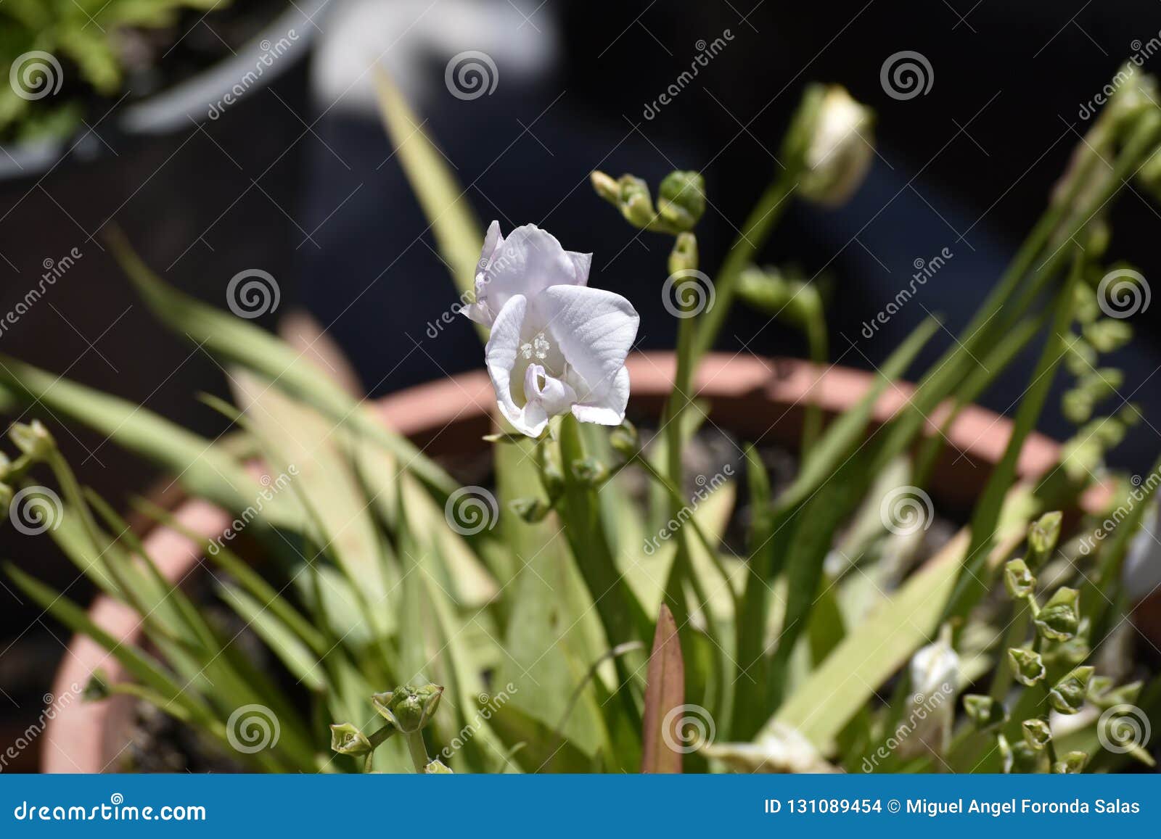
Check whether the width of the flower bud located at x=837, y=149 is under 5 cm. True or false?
True
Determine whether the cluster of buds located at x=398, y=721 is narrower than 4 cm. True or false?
True
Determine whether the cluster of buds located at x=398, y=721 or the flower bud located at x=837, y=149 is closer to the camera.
cluster of buds
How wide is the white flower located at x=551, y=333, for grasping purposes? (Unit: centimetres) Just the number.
3.3
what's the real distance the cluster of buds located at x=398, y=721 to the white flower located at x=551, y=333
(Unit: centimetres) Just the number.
9.1
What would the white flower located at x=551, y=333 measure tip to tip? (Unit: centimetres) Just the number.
4.7
